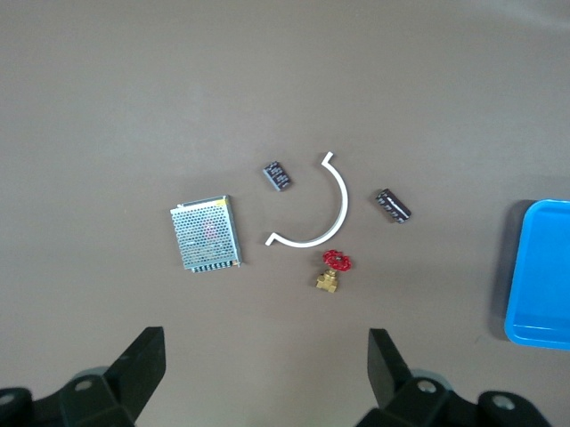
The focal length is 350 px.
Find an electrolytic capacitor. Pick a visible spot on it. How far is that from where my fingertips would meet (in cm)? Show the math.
Where the fingertips would meet: at (266, 347), depth ≈ 16.4 cm
Electrolytic capacitor: at (386, 199), depth ≈ 60.3 cm
Forward = object depth − fingertip depth = 60.3 − 16.4 = 43.9 cm
Right of the fingertips ≈ 18.4 cm
Down from the fingertips ≈ -9.3 cm
Distance = √(forward² + right² + down²) = √(43.9² + 18.4² + (-9.3)²) = 48.5 cm
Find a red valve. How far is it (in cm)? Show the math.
Position in the image: (339, 261)
Edges: (323, 253), (350, 266)
Size in the image = √((350 − 323)² + (266 − 253)²) = 30 px
Real size ≈ 5.2 cm
Depth = focal length × real size / size in the image = 350 × 5.2 / 30 = 60.7 cm
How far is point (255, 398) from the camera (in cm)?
68.8
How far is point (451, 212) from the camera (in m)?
0.623
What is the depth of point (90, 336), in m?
0.685
